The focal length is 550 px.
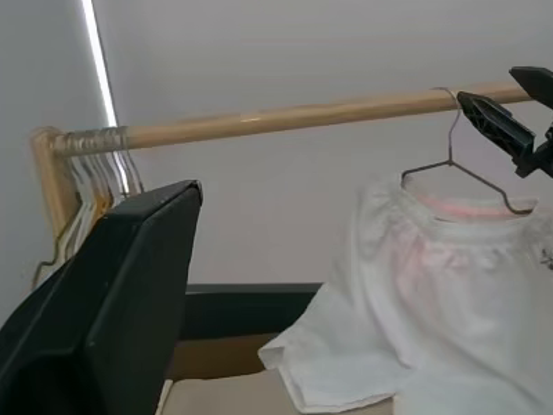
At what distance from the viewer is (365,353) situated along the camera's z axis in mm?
678

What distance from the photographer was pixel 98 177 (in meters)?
0.709

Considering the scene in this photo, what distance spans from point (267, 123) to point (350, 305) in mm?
262

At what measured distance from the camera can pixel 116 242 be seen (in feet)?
0.251

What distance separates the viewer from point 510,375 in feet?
1.875

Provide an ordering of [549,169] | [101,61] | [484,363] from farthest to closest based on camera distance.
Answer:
1. [101,61]
2. [484,363]
3. [549,169]

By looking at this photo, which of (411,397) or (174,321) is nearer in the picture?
(174,321)

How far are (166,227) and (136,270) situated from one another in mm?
13

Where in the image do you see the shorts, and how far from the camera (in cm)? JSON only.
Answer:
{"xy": [469, 309], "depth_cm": 62.6}

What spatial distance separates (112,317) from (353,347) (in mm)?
655

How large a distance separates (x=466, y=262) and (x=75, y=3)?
38.46 inches

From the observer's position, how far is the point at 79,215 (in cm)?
70.7

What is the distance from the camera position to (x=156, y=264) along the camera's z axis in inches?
3.21

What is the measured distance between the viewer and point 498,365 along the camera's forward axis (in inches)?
22.92

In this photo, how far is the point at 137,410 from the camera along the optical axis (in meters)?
0.077

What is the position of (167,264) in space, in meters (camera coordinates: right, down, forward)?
(-0.017, 0.009, 0.087)

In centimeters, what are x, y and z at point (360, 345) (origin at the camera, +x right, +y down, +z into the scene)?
(10.5, 17.2, 69.0)

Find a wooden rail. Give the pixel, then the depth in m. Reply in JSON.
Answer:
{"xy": [300, 116], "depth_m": 0.646}

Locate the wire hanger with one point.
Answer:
[454, 163]
